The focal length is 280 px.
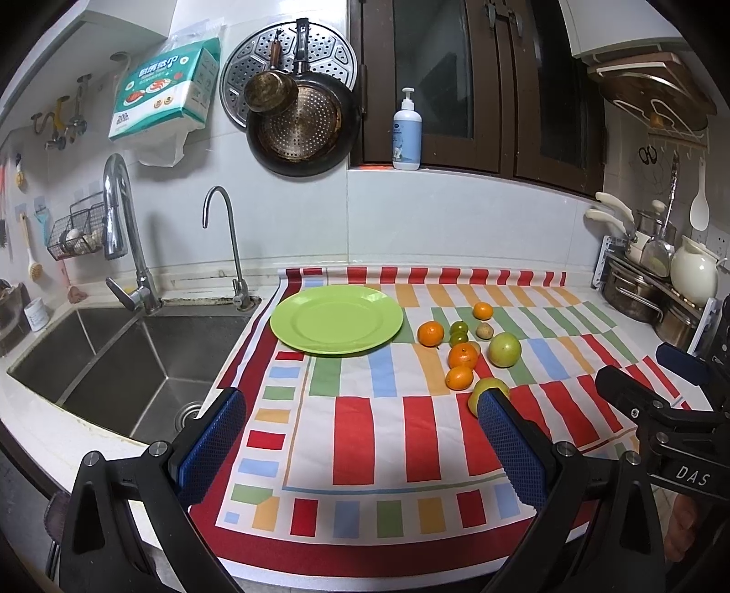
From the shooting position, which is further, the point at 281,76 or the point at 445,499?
the point at 281,76

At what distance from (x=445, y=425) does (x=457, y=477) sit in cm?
6.9

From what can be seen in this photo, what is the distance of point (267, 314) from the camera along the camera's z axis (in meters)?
0.495

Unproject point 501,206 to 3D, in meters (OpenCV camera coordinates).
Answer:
(0.320, -0.238, 0.556)

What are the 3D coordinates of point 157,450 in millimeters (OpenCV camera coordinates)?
(-62, 43, 60)

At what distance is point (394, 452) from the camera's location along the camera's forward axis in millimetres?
259

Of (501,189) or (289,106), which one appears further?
(501,189)

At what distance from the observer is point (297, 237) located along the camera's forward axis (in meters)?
0.593

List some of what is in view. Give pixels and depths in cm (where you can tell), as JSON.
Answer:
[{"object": "empty green plate", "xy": [336, 323], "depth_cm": 47.0}, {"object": "steel sink", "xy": [114, 361]}, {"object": "soap bottle", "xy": [406, 132], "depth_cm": 48.7}]

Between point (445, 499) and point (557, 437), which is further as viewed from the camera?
point (557, 437)

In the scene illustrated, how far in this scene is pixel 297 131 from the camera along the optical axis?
441 mm

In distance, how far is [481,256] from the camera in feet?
2.026

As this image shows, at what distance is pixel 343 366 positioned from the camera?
37.8 centimetres

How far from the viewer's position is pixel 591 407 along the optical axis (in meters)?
0.274

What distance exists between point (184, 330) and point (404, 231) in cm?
54.7

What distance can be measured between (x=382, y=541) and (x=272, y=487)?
4.47 inches

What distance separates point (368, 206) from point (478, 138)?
33.1 centimetres

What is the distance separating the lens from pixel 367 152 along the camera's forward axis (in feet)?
1.851
